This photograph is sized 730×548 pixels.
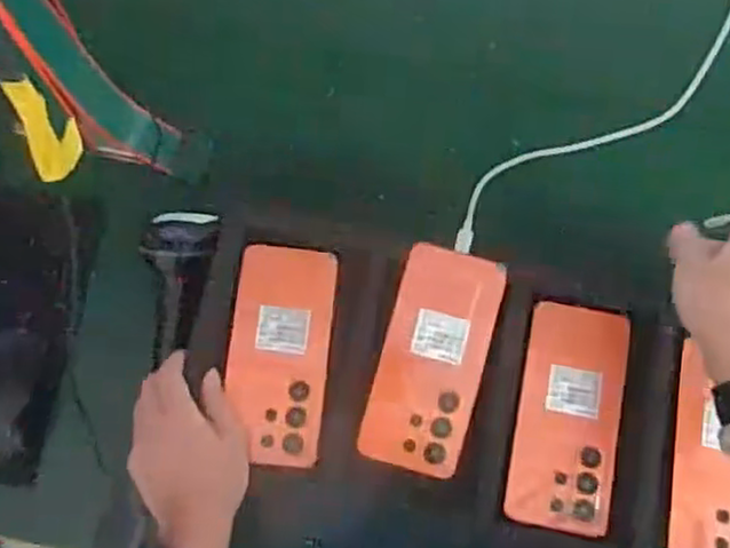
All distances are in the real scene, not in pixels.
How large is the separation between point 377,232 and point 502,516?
0.24 meters

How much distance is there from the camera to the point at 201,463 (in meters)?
0.56

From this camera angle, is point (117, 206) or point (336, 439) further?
point (117, 206)

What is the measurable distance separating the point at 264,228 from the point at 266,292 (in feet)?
0.17

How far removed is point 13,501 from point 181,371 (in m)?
0.23

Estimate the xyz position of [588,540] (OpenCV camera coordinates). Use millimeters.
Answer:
(166, 198, 607)

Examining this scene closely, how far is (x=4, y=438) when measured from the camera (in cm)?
68.7

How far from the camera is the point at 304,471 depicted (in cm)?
60.8

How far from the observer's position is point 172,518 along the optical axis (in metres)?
0.56

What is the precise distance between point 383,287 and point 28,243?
0.32 meters

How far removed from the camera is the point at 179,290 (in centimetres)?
65.9

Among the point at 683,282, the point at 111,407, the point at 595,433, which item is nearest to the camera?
the point at 683,282

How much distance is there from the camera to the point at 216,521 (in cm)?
56.2

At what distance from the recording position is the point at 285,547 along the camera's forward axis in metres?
0.59

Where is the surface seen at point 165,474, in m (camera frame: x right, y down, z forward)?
(-0.141, 0.141, 0.564)

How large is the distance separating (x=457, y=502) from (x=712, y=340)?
8.48 inches

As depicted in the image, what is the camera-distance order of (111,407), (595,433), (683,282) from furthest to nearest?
(111,407)
(595,433)
(683,282)

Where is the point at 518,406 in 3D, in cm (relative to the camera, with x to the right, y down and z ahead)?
(11.9, 10.3, 62.9)

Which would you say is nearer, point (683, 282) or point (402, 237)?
point (683, 282)

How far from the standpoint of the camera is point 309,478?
0.61 m

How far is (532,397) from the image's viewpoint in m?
0.63

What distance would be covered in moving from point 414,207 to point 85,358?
32.0 cm

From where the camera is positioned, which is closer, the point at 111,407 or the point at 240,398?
the point at 240,398
